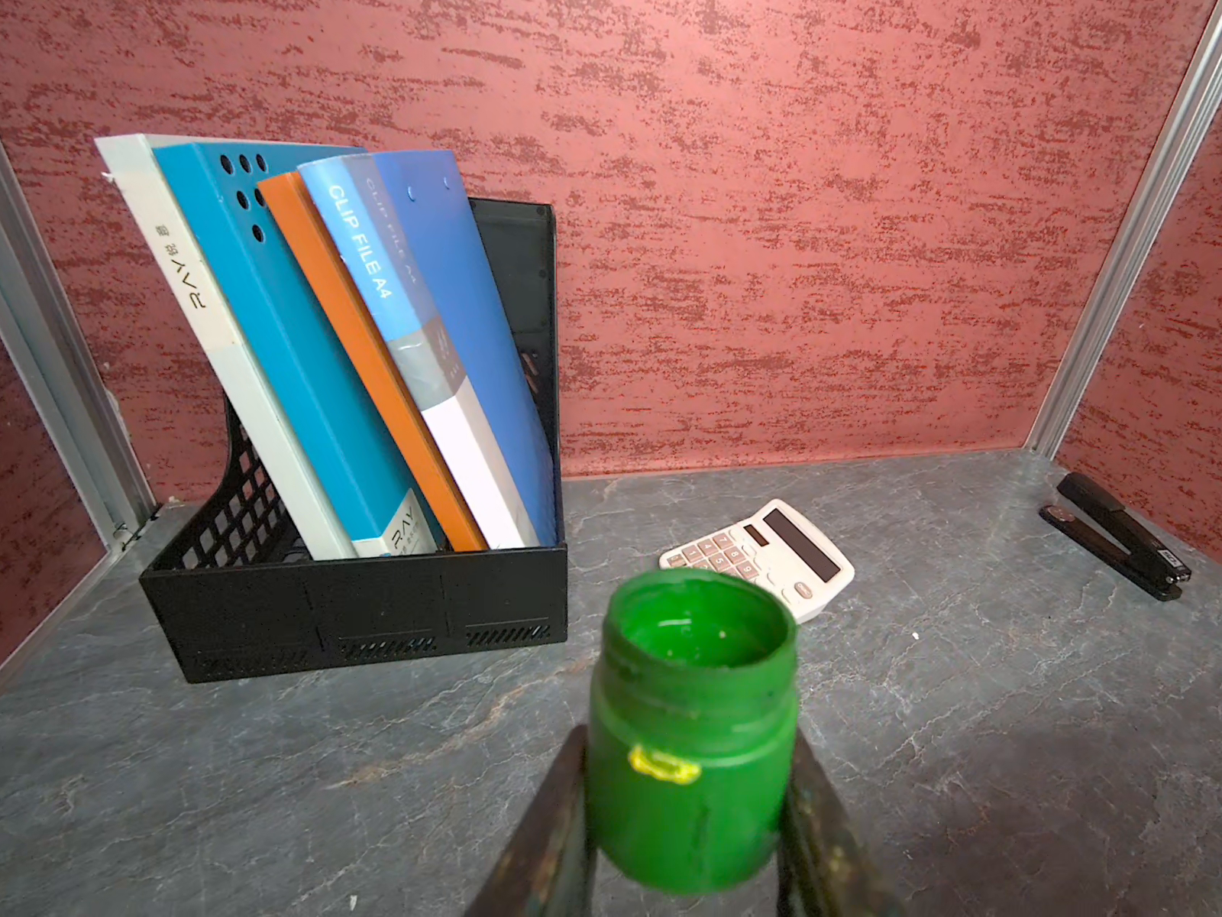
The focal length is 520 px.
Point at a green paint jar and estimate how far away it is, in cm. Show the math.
Position in the image: (674, 838)
Edge pixels: (589, 725), (794, 738)
Size in the image = √((794 − 589)² + (738 − 725)²) = 205 px
Real size ≈ 2.8 cm
Distance = focal length × real size ÷ size in the image = 520 × 2.8 ÷ 205 = 7.1 cm
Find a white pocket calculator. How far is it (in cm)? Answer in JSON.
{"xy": [771, 549], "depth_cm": 49.3}
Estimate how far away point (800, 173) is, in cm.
55.7
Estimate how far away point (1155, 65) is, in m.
0.621
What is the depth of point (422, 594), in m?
0.358
